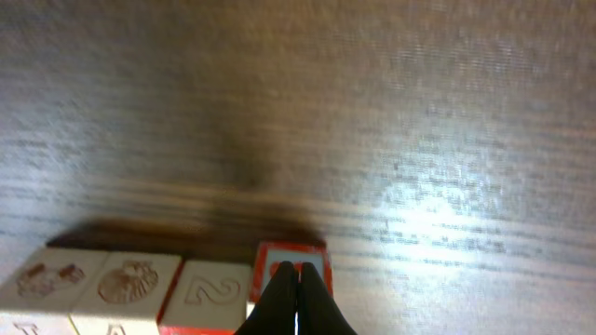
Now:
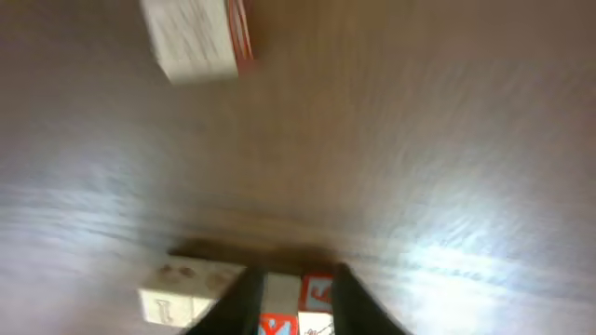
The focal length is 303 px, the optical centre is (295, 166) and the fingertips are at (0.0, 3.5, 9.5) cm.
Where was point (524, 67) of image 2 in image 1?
out of view
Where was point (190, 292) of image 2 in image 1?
[68, 308]
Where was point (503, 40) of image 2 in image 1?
out of view
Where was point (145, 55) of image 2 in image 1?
out of view
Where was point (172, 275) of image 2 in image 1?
[45, 281]
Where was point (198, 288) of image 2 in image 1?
[83, 300]
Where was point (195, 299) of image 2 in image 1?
[75, 318]
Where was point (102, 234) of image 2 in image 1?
out of view
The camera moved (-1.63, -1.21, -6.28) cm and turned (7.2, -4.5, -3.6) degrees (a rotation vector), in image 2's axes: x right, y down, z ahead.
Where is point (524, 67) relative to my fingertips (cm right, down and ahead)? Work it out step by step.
Same point in image 1: out of view, so can't triangulate
Estimated depth ≈ 13.0 cm
Right of the camera ≈ 10.0 cm
Down from the camera ≈ -4.3 cm
Offset = (right, down, depth) − fingertips = (10.0, -4.3, 13.0) − (0.0, 3.5, 9.5) = (10.0, -7.8, 3.5) cm
Between the fingers? no
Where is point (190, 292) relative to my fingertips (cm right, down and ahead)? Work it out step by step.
Same point in image 1: (68, 308)
Lens distortion: small
Without the rotation = (68, 308) rotated by (-7.2, 4.5, 3.6) degrees = (81, 333)
Shift in x = 81 − 190 = -109 px
Pixels from centre = 81 − 295 = -214 px
Depth = (focal length × move right − pixels from centre × move ahead) ÷ shift = (303 × (-1.63) − (-214) × (-6.28)) ÷ (-109) = (-493.89 − 1343.92) ÷ (-109) = -1837.81 ÷ (-109) = 16.9 cm
Right of the camera = (x − centre x) × depth ÷ focal length = (190 − 295) × 16.9 ÷ 303 = -5.9 cm
Down from the camera = (y − centre y) × depth ÷ focal length = (292 − 166) × 16.9 ÷ 303 = 7.0 cm
Offset = (right, down, depth) − fingertips = (-5.9, 7.0, 16.9) − (0.0, 3.5, 9.5) = (-5.9, 3.5, 7.4) cm
Between the fingers? no
